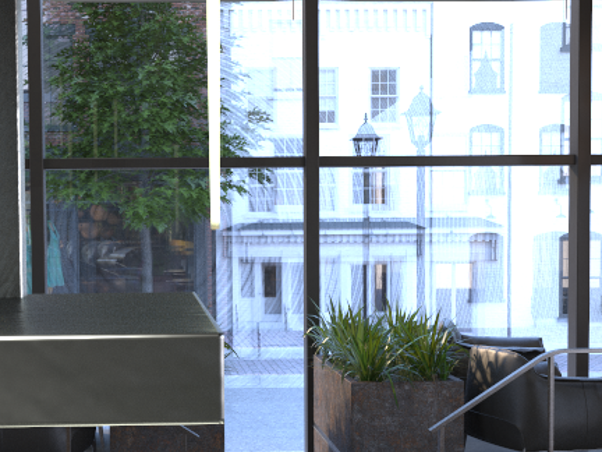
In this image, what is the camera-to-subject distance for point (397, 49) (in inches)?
1059

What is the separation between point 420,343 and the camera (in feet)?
25.6

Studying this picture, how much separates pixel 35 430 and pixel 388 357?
218cm

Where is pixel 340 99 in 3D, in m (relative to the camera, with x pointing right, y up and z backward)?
(0.83, 2.67, -26.75)

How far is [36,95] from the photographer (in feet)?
30.0

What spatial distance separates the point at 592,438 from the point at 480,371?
2.58 ft

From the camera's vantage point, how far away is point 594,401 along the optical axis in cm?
741

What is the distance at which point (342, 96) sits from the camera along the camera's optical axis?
2675cm

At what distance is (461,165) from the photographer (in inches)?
376

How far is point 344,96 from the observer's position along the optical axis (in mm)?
26752

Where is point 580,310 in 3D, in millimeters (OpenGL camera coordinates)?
(2124, -651, -9605)

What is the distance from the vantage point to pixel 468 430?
312 inches

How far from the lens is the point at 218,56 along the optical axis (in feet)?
16.5

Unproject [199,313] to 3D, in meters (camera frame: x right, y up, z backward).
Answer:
(-0.06, -0.05, -0.68)
